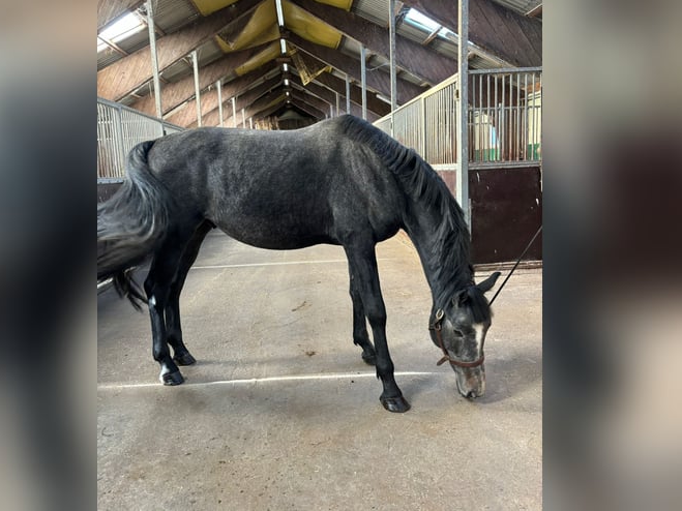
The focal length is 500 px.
**Question:** Camera-to-dark gray horse located at (296, 215) range?
1. 9.5 ft
2. 15.8 ft
**Answer:** 1

